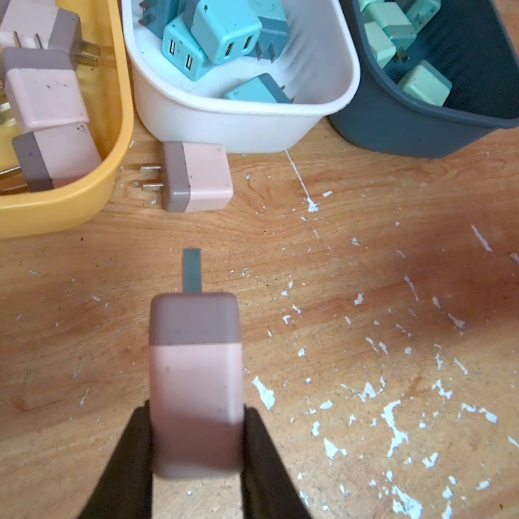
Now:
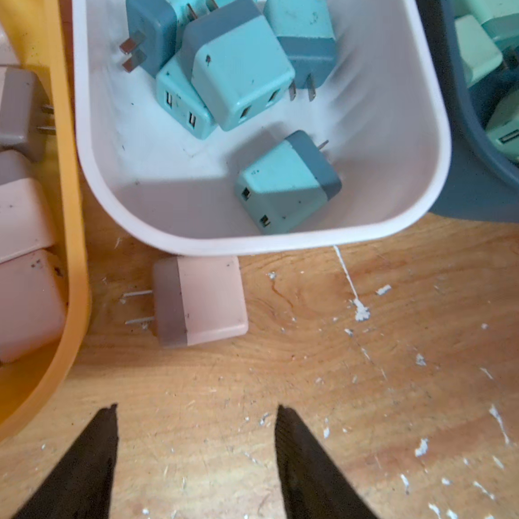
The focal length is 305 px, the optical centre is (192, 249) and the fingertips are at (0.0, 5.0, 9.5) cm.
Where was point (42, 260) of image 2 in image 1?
[85, 126]
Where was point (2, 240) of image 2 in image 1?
[56, 107]
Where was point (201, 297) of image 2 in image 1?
[200, 166]
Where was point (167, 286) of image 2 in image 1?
[174, 160]
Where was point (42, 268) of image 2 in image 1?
[85, 131]
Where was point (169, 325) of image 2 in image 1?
[176, 183]
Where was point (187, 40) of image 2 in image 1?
out of view
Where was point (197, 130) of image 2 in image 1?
[192, 71]
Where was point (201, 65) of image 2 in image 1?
[200, 13]
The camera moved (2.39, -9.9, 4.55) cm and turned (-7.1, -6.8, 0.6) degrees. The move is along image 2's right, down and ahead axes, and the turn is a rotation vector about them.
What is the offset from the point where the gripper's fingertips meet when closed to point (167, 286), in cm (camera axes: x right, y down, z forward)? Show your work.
Match in image 1: (174, 160)
Lens distortion: small
Corrected for the turn = (174, 160) rotated by (7.1, 6.8, -0.6) degrees = (209, 117)
Parallax in y = 117 - 286 = -169 px
Pixels from centre = 117 - 249 = -132 px
Depth = (focal length × move down - pixels from centre × move ahead) / parallax = (305 × (-9.9) - (-132) × 4.55) / (-169) = (-3019.5 - (-600.6)) / (-169) = -2418.9 / (-169) = 14.3 cm
Right of the camera ≈ -1.1 cm
Down from the camera ≈ 1.6 cm
From the fingertips = (right, down, depth) - fingertips = (-1.1, 1.6, 14.3) - (0.0, 5.0, 9.5) = (-1.1, -3.4, 4.8) cm
Between the fingers? no
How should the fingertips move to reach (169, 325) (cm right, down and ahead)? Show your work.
Match in image 1: (176, 183)
Lens distortion: small
Corrected for the turn = (176, 183) rotated by (7.1, 6.8, -0.6) degrees = (211, 142)
Parallax in y = 142 - 325 = -183 px
Pixels from centre = 142 - 249 = -107 px
Depth = (focal length × move down - pixels from centre × move ahead) / parallax = (305 × (-9.9) - (-107) × 4.55) / (-183) = (-3019.5 - (-486.85)) / (-183) = -2532.65 / (-183) = 13.8 cm
Right of the camera ≈ -1.0 cm
Down from the camera ≈ 3.2 cm
From the fingertips = (right, down, depth) - fingertips = (-1.0, 3.2, 13.8) - (0.0, 5.0, 9.5) = (-1.0, -1.8, 4.3) cm
Between the fingers? no
